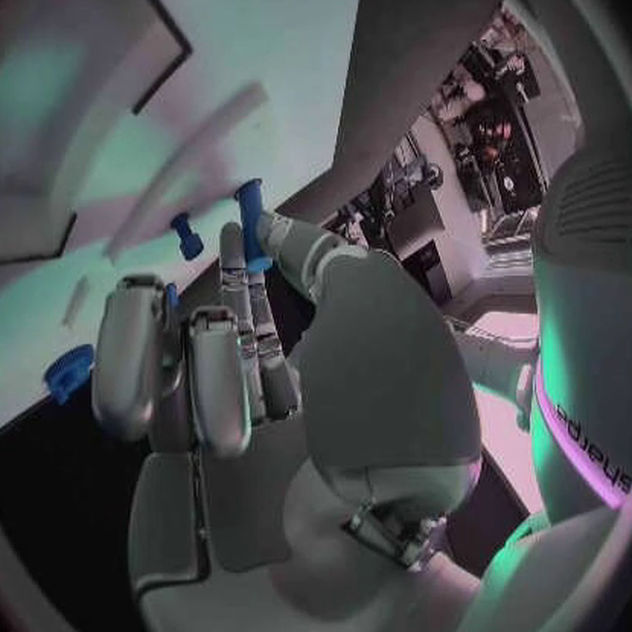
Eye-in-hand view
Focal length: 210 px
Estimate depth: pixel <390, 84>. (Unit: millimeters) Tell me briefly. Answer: Its depth is about 121mm.
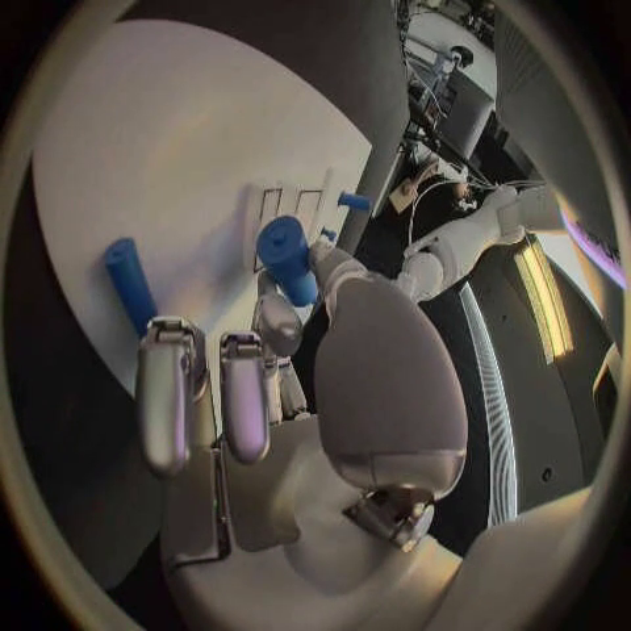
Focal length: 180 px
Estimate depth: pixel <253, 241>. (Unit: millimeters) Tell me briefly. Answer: Its depth is about 133mm.
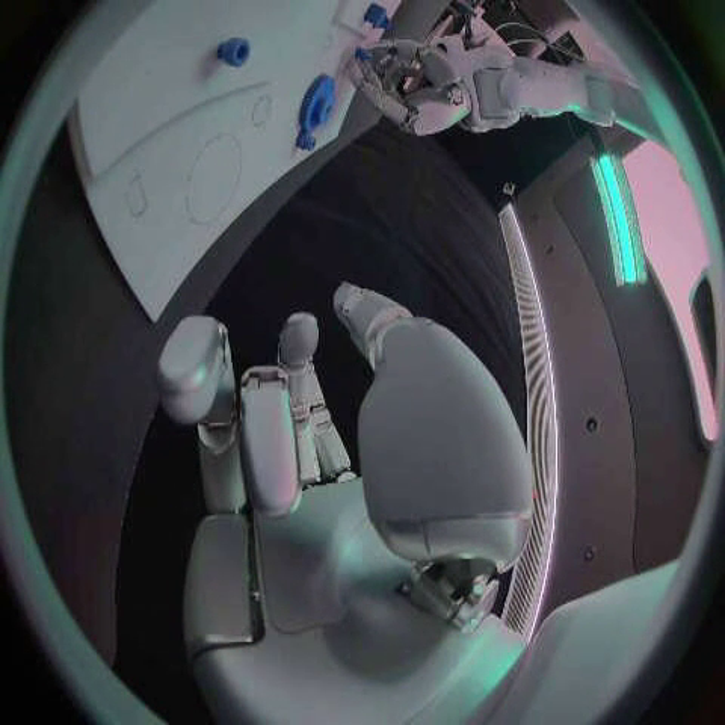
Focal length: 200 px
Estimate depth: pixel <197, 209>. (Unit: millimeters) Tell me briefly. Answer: Its depth is about 112mm.
